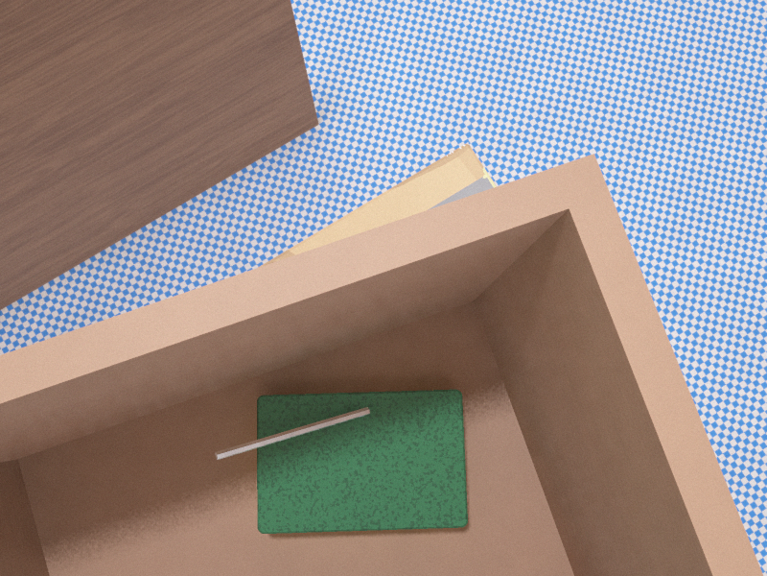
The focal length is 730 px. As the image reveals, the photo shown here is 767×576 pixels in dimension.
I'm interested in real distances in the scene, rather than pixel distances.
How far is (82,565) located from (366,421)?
178 millimetres

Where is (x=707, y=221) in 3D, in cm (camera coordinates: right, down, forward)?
(49.6, -10.2, 111.8)

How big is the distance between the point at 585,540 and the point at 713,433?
833 millimetres

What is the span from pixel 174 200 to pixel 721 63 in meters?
0.877

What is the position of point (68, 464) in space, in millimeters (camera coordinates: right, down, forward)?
(-178, 99, 412)

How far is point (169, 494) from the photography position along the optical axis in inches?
16.12

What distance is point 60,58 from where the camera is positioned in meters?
0.652

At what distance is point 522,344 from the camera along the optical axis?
33.5cm

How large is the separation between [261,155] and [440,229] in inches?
37.35

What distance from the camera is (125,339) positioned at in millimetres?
205

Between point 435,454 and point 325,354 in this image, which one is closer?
point 435,454

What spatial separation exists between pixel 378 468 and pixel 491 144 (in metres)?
0.830

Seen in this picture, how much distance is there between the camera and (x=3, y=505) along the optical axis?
15.02 inches

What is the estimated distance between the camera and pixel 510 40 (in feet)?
3.799

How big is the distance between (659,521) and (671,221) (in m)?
0.976

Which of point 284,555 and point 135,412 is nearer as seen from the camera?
point 135,412

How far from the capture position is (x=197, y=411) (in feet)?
1.365

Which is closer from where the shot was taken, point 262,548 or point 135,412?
point 135,412

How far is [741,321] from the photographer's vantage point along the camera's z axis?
1097mm

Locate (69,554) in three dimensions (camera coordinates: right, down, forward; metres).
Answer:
(-0.174, 0.148, 0.405)

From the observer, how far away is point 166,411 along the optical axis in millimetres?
416
